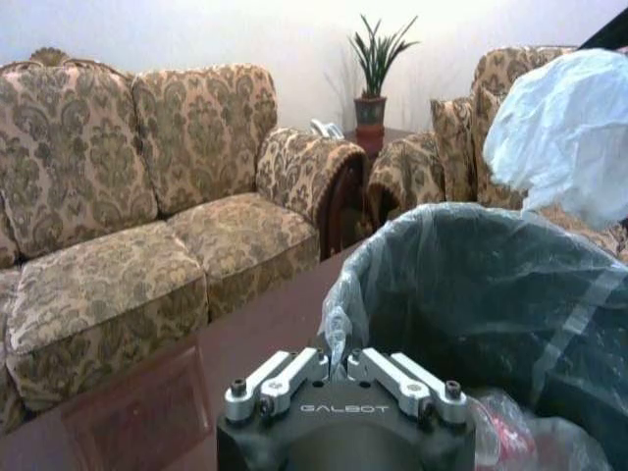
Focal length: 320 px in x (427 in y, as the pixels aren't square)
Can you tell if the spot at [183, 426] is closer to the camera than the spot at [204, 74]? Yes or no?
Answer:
yes
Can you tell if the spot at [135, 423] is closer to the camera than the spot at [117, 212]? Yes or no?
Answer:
yes
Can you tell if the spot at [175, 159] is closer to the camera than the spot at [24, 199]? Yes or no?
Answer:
no
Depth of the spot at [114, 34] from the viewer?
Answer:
about 1.65 m
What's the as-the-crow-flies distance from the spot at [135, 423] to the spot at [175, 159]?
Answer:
about 1.20 m
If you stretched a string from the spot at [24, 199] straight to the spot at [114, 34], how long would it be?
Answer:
about 0.77 m
